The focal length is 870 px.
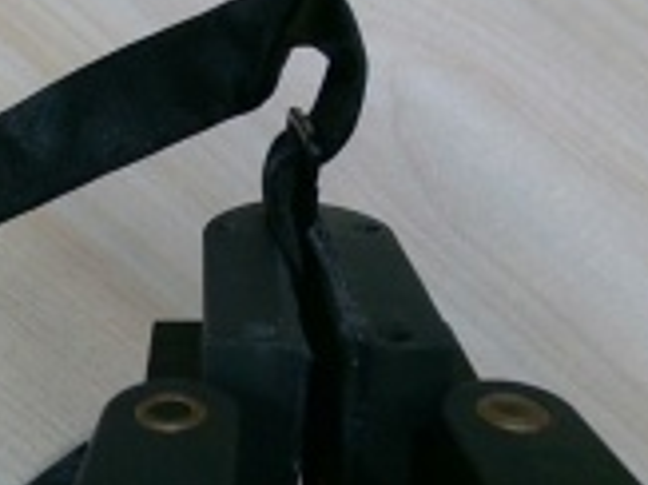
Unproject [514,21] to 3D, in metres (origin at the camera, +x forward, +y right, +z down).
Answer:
(0.191, 0.040, -0.047)

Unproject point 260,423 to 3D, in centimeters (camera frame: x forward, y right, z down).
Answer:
(8.0, -0.6, 1.7)

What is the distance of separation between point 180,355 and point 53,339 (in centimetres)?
8.2

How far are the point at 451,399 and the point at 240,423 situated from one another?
0.062 feet

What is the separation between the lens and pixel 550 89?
0.190 m

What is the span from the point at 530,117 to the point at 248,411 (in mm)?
127

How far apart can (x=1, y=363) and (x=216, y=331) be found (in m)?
0.099

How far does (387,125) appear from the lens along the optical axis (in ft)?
0.599

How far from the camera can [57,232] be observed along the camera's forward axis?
0.549 feet

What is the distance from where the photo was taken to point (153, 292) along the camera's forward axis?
16.9 centimetres

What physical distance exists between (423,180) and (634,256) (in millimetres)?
46

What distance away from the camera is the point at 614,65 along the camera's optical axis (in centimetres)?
19.3

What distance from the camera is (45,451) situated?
0.530ft

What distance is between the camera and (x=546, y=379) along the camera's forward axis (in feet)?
0.595

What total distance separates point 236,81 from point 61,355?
0.239ft

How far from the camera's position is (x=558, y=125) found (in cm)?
18.9

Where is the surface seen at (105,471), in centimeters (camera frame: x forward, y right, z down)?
(6.5, -1.7, 1.7)

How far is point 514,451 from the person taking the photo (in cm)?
7.1
